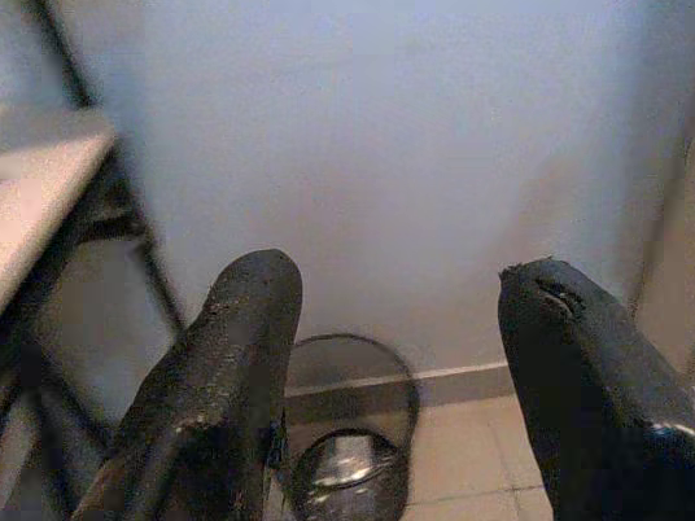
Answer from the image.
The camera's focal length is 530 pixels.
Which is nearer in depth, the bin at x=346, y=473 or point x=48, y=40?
point x=48, y=40

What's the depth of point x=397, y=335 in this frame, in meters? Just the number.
0.919

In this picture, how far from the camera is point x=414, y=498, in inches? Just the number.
35.1

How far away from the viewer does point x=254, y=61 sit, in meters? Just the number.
0.624

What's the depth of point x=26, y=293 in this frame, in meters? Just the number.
0.404

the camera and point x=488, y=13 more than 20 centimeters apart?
yes

